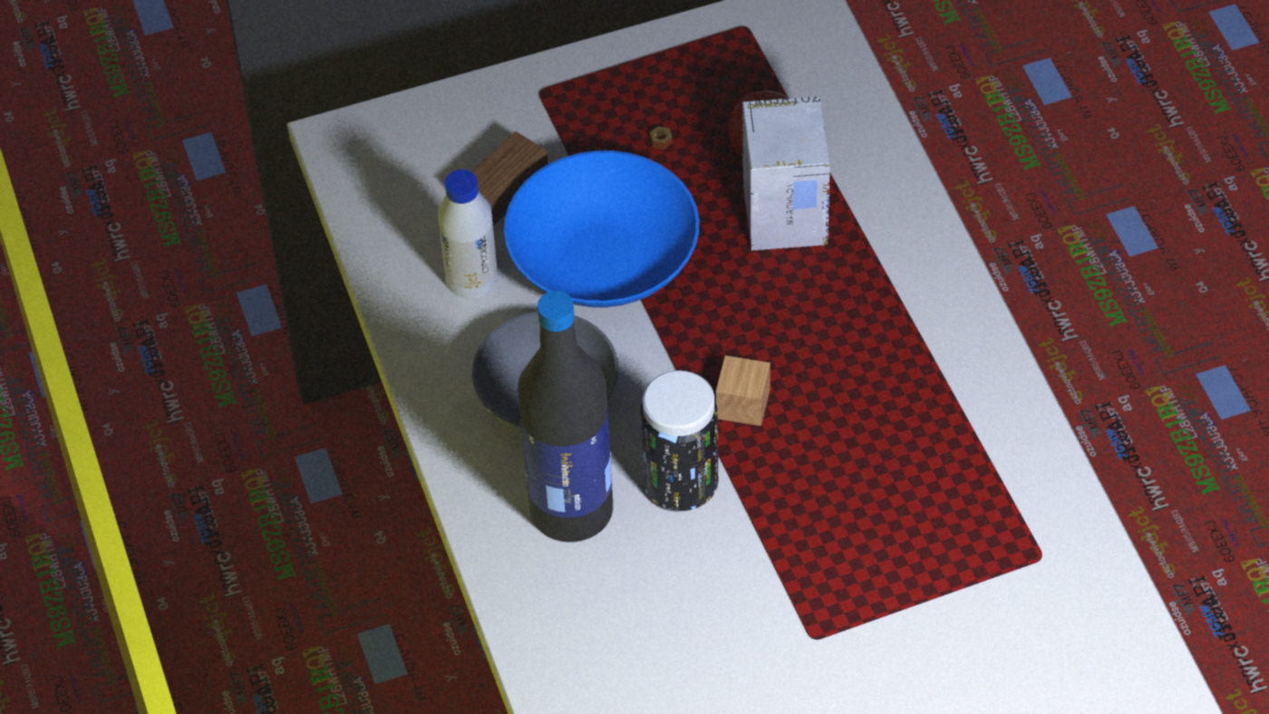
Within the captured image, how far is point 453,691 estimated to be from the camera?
3.748m

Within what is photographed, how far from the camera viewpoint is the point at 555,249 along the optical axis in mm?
3190

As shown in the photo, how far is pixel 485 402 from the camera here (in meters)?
3.041

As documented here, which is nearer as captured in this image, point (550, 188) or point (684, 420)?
point (684, 420)

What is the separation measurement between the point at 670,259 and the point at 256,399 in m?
0.972

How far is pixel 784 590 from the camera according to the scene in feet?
9.727

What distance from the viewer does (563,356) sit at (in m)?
2.814

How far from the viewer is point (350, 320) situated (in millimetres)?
3893

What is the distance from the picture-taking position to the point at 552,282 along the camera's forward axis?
3158 mm

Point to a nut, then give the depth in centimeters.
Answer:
(661, 133), 327.3 centimeters

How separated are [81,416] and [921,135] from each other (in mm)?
1721

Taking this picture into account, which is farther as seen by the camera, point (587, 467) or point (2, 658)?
point (2, 658)

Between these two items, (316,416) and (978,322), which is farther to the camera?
(316,416)

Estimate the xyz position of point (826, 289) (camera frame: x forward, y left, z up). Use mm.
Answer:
(3159, -181, 64)

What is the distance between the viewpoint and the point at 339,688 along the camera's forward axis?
3755 mm

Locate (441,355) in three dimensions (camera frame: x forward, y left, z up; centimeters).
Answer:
(312.9, 18.0, 0.1)

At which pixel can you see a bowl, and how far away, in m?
[602,227], 3.206 m

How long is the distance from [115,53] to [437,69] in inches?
33.83

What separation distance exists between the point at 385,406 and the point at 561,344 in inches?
47.54
